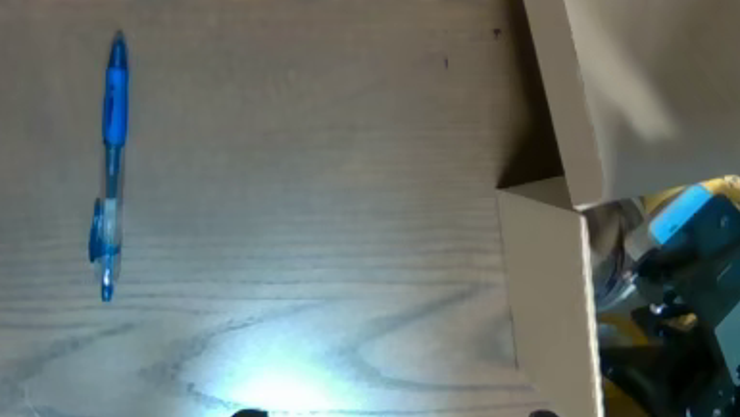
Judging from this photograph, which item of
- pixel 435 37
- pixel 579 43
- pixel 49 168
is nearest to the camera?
pixel 579 43

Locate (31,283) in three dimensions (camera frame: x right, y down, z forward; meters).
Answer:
(-0.187, 0.042, 0.349)

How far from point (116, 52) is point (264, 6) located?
0.084m

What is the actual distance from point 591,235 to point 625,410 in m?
0.097

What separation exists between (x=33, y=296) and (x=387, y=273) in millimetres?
204

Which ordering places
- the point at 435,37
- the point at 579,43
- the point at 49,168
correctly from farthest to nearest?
the point at 435,37, the point at 49,168, the point at 579,43

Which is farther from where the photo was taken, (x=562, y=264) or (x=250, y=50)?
(x=250, y=50)

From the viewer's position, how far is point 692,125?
330 mm

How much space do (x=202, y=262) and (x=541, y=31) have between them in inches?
9.01

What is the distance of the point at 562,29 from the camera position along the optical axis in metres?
0.305

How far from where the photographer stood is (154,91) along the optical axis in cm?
35.0

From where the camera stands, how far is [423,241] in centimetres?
40.0

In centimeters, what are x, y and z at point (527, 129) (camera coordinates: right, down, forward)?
(10.3, -5.1, 40.5)

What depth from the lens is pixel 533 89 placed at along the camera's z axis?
1.320ft

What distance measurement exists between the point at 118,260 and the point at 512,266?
0.788 feet

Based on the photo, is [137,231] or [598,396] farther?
[137,231]

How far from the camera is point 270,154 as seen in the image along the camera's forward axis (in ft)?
1.212

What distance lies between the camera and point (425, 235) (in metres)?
0.399

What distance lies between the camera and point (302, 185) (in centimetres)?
37.6

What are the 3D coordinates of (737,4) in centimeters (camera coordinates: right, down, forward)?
(20.4, -11.3, 34.1)

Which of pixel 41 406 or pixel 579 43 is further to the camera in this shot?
pixel 41 406

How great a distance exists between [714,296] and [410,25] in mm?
224

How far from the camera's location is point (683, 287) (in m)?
0.265
